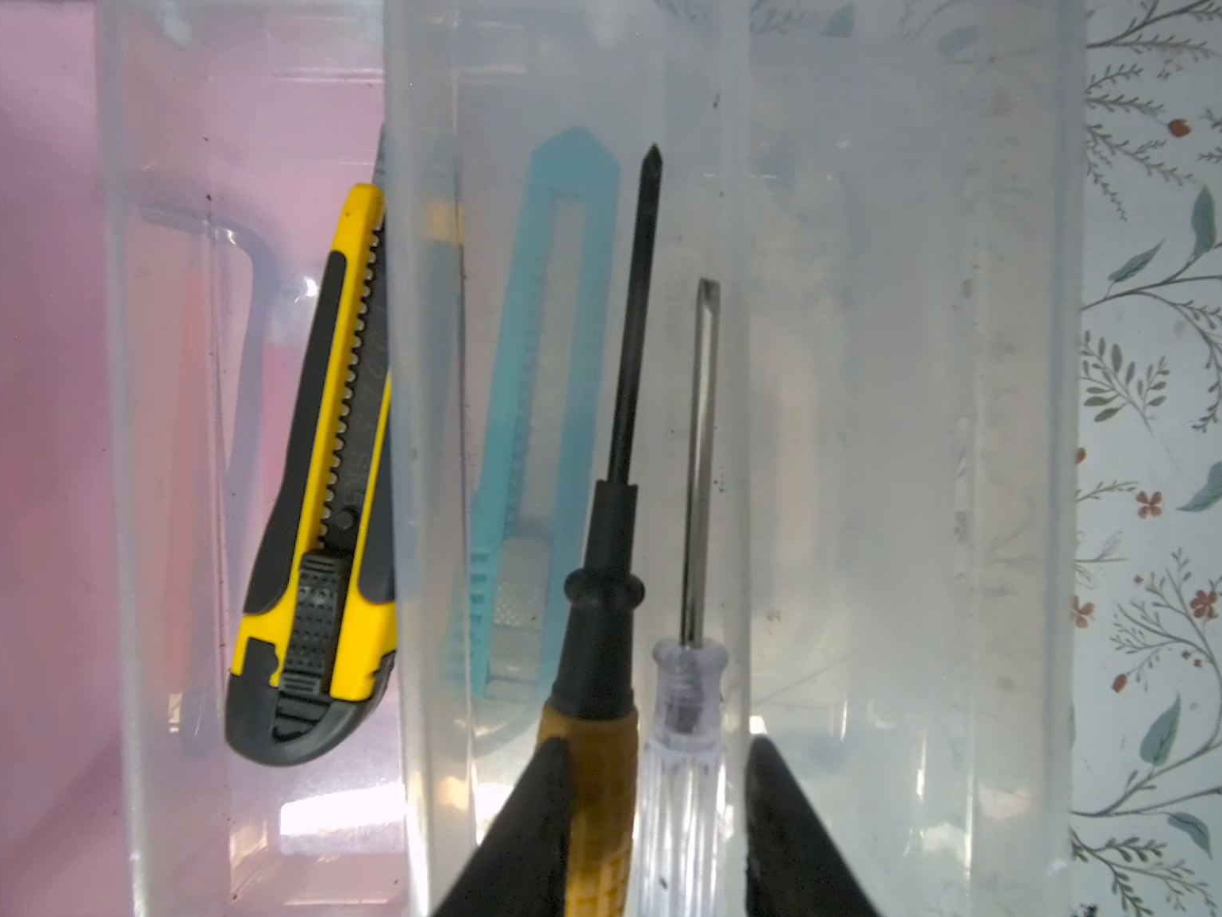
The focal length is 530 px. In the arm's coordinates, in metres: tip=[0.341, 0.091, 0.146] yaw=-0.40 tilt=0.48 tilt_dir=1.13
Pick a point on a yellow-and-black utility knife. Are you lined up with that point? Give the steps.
Yellow-and-black utility knife: at (313, 656)
Going straight down, the gripper lands at: (646, 592)
Gap right in the image ≈ -0.085 m
Gap up in the image ≈ 0.005 m, ignoring height (the point only appears below the landing spot because of the viewpoint)
Image right, in the arm's axes = (cos(yaw), sin(yaw)) = (cos(-0.40), sin(-0.40)) = (0.921, -0.389)
Image up, in the arm's axes = (-sin(yaw), cos(yaw)) = (0.389, 0.921)
Move = gap right * image right + gap up * image up = -0.085 * (0.921, -0.389) + 0.005 * (0.389, 0.921) = (-0.076, 0.038) m
New position = tip + move = (0.341, 0.091) + (-0.076, 0.038) = (0.265, 0.129) m
Length of the move = sqrt((-0.076)^2 + 0.038^2) = 0.085 m
Lined up (within 0.02 m)? 0.085 >= 0.02, so no
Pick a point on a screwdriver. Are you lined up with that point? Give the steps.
Screwdriver: at (573, 712)
Going straight down, the gripper lands at: (646, 592)
Gap right in the image ≈ -0.015 m
Gap up in the image ≈ 0.008 m, ignoring height (the point only appears below the landing spot because of the viewpoint)
Image right, in the arm's axes = (cos(yaw), sin(yaw)) = (cos(-0.40), sin(-0.40)) = (0.921, -0.389)
Image up, in the arm's axes = (-sin(yaw), cos(yaw)) = (0.389, 0.921)
Move = gap right * image right + gap up * image up = -0.015 * (0.921, -0.389) + 0.008 * (0.389, 0.921) = (-0.011, 0.013) m
New position = tip + move = (0.341, 0.091) + (-0.011, 0.013) = (0.330, 0.104) m
Length of the move = sqrt((-0.011)^2 + 0.013^2) = 0.017 m
Lined up (within 0.02 m)? 0.017 < 0.02, so yes
